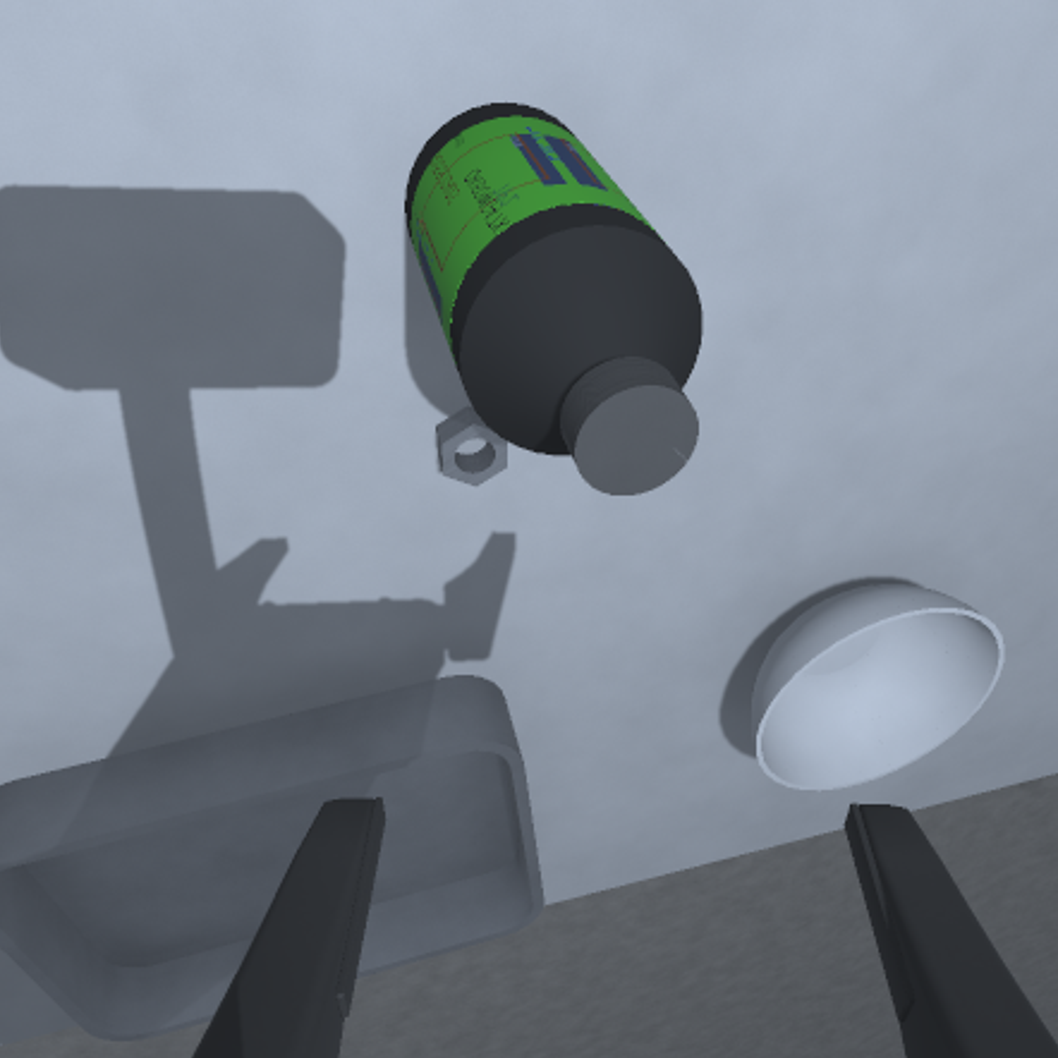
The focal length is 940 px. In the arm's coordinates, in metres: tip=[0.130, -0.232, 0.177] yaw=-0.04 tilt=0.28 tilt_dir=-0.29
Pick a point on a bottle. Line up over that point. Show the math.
Bottle: pixel (556, 298)
Spot straight below the gripper: (392, 188)
Gap right in the image ≈ 0.025 m
Gap up in the image ≈ 0.013 m, after correcting for the viewing angle (in raw pixels, the point is below the landing spot)
Image right, in the arm's axes = (cos(yaw), sin(yaw)) = (cos(-0.04), sin(-0.04)) = (0.999, -0.040)
Image up, in the arm's axes = (-sin(yaw), cos(yaw)) = (0.040, 0.999)
Move = gap right · image right + gap up · image up = 0.025 · (0.999, -0.040) + 0.013 · (0.040, 0.999) = (0.025, 0.012) m
New position = tip + move = (0.130, -0.232) + (0.025, 0.012) = (0.155, -0.220) m
Length of the move = √(0.025² + 0.012²) = 0.028 m
Lined up already (within 0.02 m)? 0.028 ≥ 0.02, so no
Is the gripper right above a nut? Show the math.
Nut: pixel (472, 463)
Spot straight below the gripper: (392, 188)
Gap right in the image ≈ 0.019 m
Gap up in the image ≈ -0.107 m
Image right, in the arm's axes = (cos(yaw), sin(yaw)) = (cos(-0.04), sin(-0.04)) = (0.999, -0.040)
Image up, in the arm's axes = (-sin(yaw), cos(yaw)) = (0.040, 0.999)
Move = gap right · image right + gap up · image up = 0.019 · (0.999, -0.040) + (-0.107) · (0.040, 0.999) = (0.015, -0.108) m
New position = tip + move = (0.130, -0.232) + (0.015, -0.108) = (0.145, -0.340) m
Length of the move = √(0.015² + (-0.108)²) = 0.109 m
Lined up (within 0.02 m)? 0.109 ≥ 0.02, so no
